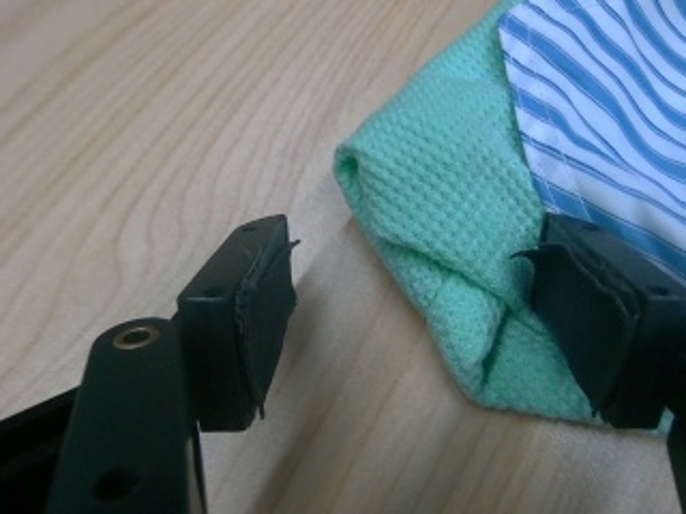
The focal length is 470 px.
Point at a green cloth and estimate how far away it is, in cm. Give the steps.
Pixel: (429, 168)
Edges: (422, 69), (483, 404)
Apparent span = sqrt((483 - 422)^2 + (404 - 69)^2) = 341 px
Actual span: about 7.3 cm
Distance from the camera = focal length * actual span / apparent span = 470 * 7.3 / 341 = 10.1 cm
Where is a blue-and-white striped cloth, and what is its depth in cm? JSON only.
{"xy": [676, 91], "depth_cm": 11.6}
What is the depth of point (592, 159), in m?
0.096
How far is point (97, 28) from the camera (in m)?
0.141
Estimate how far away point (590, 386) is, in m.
0.073
